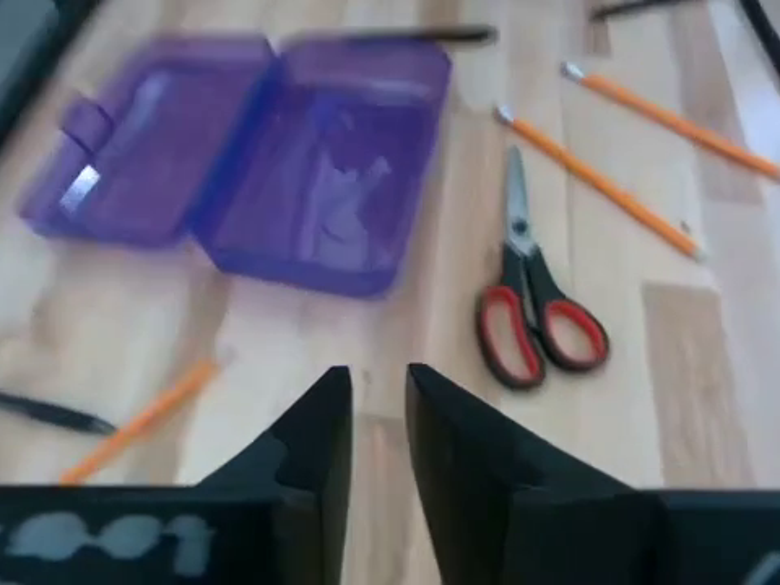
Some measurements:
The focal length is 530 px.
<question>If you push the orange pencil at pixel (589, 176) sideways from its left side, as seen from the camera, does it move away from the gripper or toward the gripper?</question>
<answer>away from the gripper</answer>
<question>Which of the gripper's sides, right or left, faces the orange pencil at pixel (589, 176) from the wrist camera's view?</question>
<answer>right</answer>
